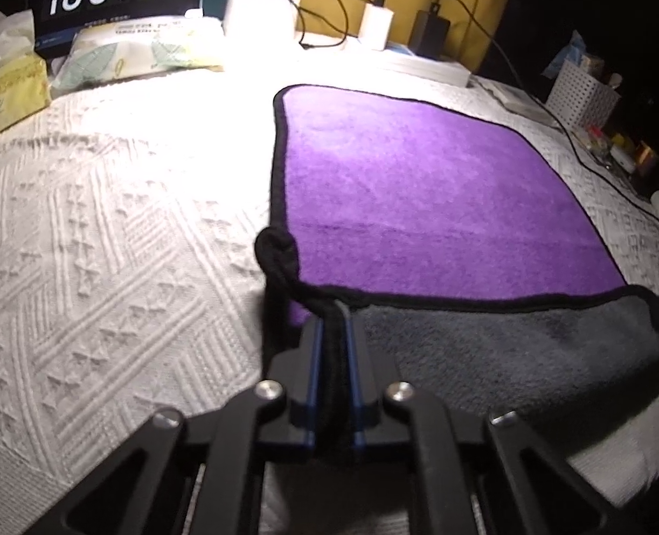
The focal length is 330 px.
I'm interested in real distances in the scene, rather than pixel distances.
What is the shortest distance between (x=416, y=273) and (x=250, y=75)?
260 mm

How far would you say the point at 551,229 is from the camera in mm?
224

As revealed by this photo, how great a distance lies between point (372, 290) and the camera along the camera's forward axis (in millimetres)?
154

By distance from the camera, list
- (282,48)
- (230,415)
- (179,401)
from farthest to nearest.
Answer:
(282,48), (179,401), (230,415)

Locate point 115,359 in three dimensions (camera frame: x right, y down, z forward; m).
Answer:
(-0.089, 0.040, 0.113)

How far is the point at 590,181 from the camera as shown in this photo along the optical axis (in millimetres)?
328

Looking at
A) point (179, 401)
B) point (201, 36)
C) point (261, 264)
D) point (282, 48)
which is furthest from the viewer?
point (282, 48)

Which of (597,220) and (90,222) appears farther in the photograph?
(597,220)

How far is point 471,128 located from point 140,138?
0.31 metres

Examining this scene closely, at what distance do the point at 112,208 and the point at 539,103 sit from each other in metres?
0.62

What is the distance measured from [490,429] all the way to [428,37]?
0.47 m

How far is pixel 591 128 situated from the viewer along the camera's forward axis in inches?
16.05

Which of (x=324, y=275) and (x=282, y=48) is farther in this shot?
(x=282, y=48)

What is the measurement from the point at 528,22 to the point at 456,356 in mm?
606

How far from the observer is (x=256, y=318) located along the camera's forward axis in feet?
0.47

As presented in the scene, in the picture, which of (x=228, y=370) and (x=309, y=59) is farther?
(x=309, y=59)

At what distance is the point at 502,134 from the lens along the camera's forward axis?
0.32 meters

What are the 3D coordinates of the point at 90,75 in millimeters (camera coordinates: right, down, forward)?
(-233, -181, 216)

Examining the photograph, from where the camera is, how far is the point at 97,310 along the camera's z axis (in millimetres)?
122

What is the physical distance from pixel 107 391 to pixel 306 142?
0.643 feet

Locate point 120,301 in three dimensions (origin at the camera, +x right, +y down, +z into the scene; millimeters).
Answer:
(-95, 17, 129)

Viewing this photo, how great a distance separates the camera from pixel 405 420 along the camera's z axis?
0.241 feet

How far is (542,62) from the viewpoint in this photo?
1.419 feet
